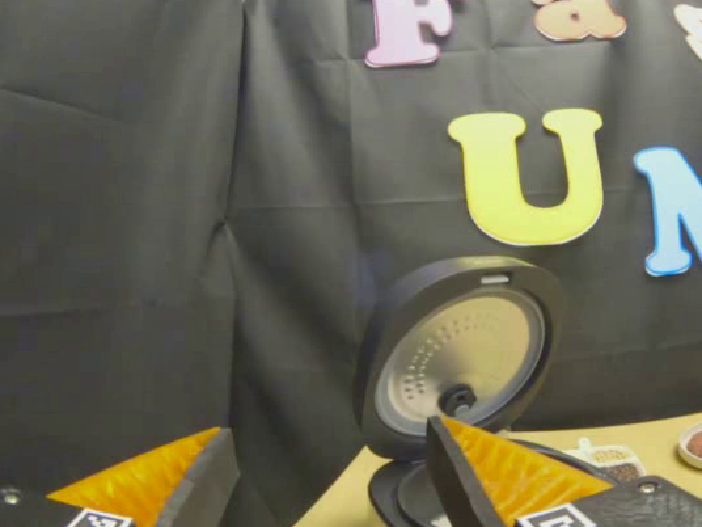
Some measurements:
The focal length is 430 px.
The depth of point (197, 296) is 90.8 centimeters.
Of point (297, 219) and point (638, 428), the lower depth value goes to point (638, 428).
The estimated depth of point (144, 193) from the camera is 78.5 centimeters.
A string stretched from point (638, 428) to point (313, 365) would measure 74.8 centimeters.
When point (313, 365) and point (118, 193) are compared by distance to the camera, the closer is point (118, 193).
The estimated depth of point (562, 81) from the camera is 83.2 centimeters.
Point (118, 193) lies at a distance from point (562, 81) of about 104.6 centimeters.
